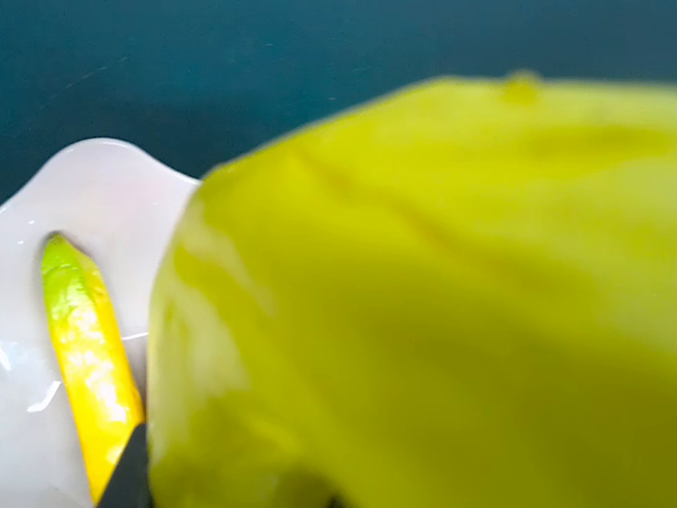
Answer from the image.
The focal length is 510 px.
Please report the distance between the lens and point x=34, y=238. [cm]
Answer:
20.3 cm
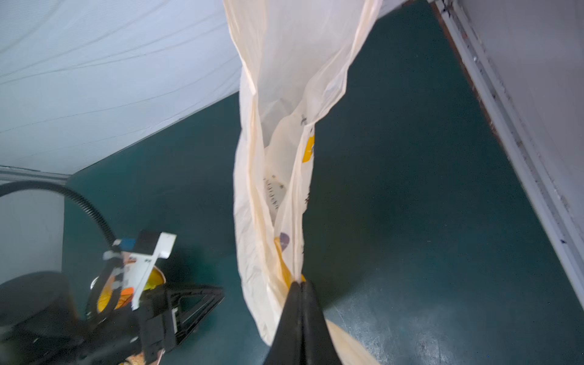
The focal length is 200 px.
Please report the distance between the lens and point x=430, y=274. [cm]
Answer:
31.3 cm
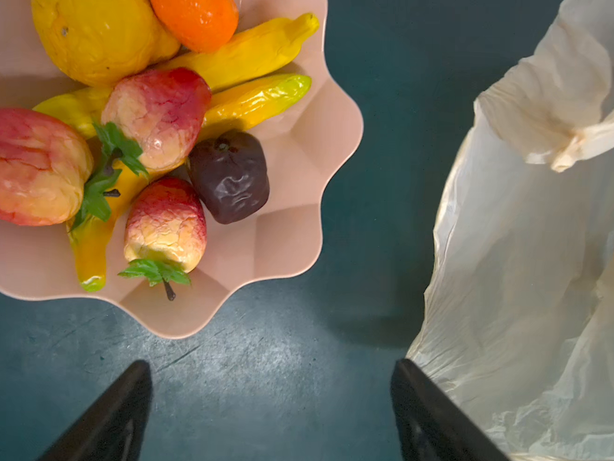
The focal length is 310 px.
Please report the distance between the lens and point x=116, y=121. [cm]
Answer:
15.2 cm
